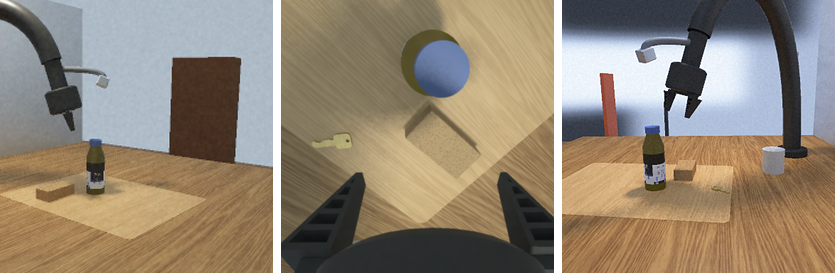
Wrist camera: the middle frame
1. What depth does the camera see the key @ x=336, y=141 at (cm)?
The key @ x=336, y=141 sits about 26.8 centimetres away.
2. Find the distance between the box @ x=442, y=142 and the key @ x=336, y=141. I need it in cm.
Around 12.1 centimetres.
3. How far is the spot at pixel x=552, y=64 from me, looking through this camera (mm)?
Its depth is about 252 millimetres.
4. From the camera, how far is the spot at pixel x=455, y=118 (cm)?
About 27.0 centimetres.
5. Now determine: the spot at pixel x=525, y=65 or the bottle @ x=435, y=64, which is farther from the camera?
The spot at pixel x=525, y=65 sits farther back.
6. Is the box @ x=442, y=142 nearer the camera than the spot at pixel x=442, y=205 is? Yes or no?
Yes.
